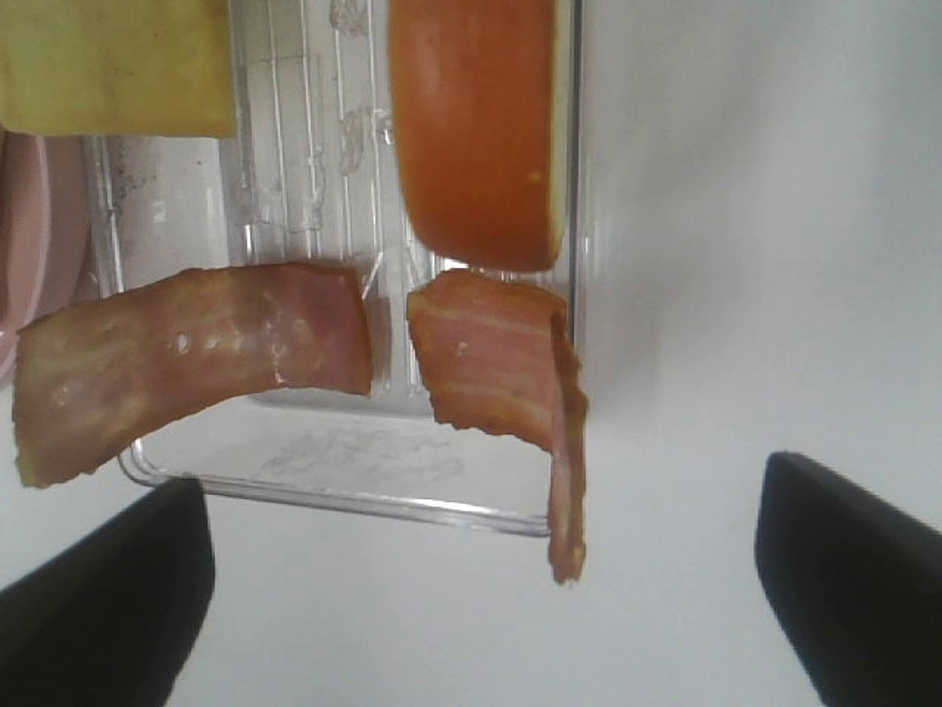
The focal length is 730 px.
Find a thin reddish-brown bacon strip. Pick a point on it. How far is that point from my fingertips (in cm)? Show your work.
Where the fingertips would meet: pixel (472, 518), depth ≈ 12.0 cm
Thin reddish-brown bacon strip: pixel (133, 361), depth ≈ 20.1 cm
Forward = object depth - fingertip depth = 20.1 - 12.0 = 8.1 cm
Right of the fingertips ≈ -9.2 cm
Down from the fingertips ≈ -2.2 cm
Distance = √(forward² + right² + down²) = √(8.1² + (-9.2)² + (-2.2)²) = 12.5 cm
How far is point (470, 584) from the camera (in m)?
0.24
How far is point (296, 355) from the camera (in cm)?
24.0
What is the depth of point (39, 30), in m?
0.17
